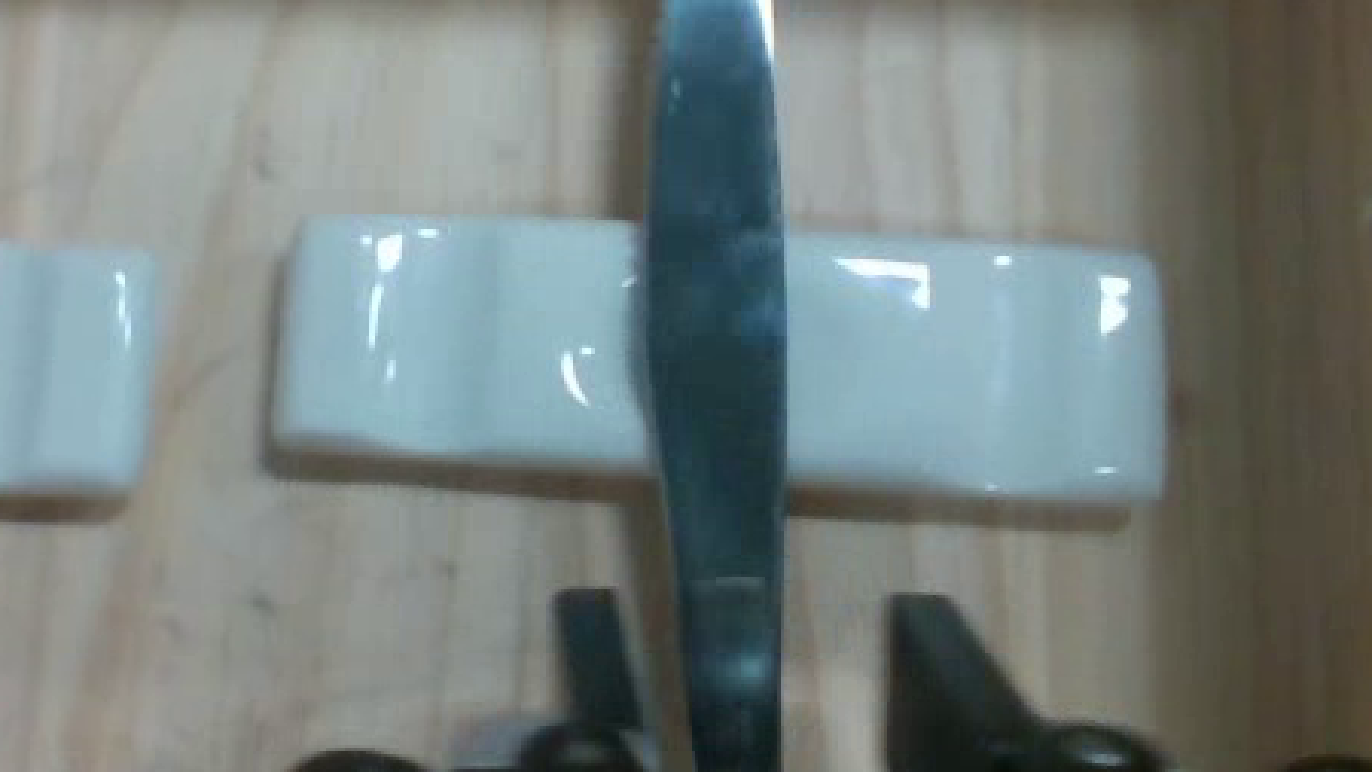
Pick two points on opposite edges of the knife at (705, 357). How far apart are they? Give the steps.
Physical size ≈ 1.8 cm
Endpoints: (641, 357), (785, 357)
Apparent size = 785 - 641 = 144 px
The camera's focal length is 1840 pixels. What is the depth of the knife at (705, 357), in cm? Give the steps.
Distance = focal length * physical size / apparent size = 1840 * 1.8 / 144 = 23.0 cm
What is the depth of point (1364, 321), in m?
0.223
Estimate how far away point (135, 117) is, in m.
0.244
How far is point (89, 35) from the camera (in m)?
0.246
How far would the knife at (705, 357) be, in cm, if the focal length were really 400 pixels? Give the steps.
Distance = focal length * physical size / apparent size = 400 * 1.8 / 144 = 5.0 cm
